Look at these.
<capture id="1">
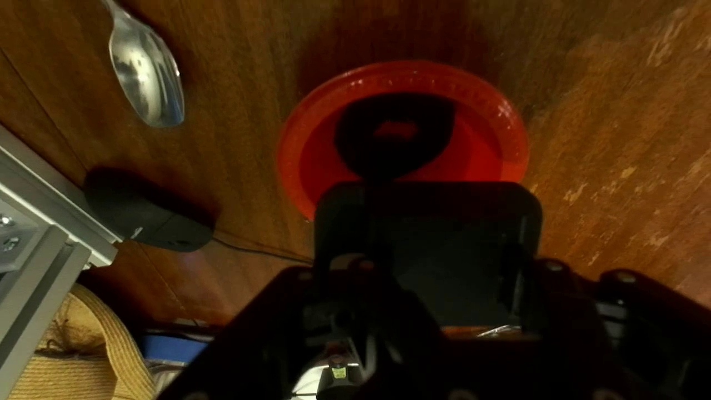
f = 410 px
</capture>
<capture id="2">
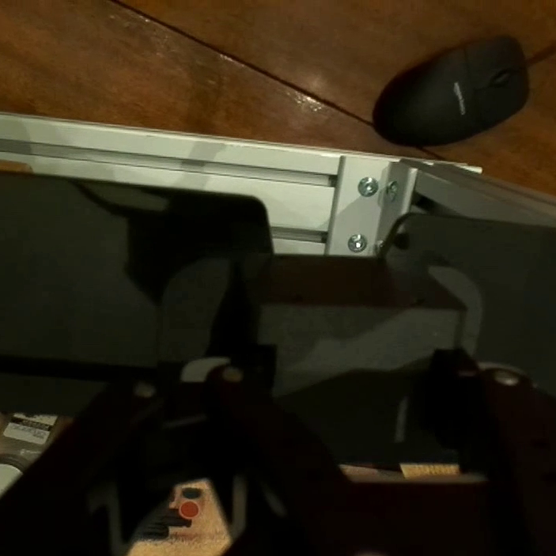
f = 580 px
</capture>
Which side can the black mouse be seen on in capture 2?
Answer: Right
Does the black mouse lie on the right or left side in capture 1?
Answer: Left
